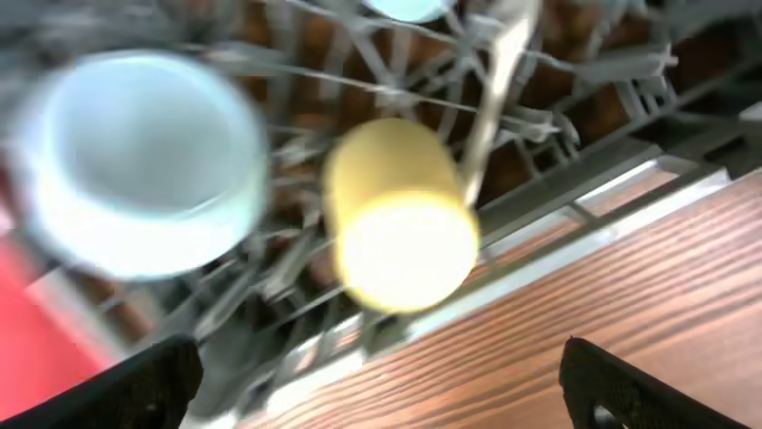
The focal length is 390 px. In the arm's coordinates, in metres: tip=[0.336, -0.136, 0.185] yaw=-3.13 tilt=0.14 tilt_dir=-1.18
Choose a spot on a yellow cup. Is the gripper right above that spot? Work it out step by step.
Yellow cup: at (403, 227)
Spot straight below the gripper: (386, 250)
Gap right in the picture: about 0.007 m
Gap up in the picture: about 0.010 m
Picture right, in the arm's axes = (cos(yaw), sin(yaw)) = (cos(-3.13), sin(-3.13)) = (-1.000, -0.012)
Picture up, in the arm's axes = (-sin(yaw), cos(yaw)) = (0.012, -1.000)
Move = gap right * picture right + gap up * picture up = 0.007 * (-1.000, -0.012) + 0.010 * (0.012, -1.000) = (-0.007, -0.010) m
New position = tip + move = (0.336, -0.136) + (-0.007, -0.010) = (0.329, -0.146) m
Distance to move = sqrt((-0.007)^2 + (-0.010)^2) = 0.012 m
Lined up (within 0.02 m)? 0.012 < 0.02, so yes
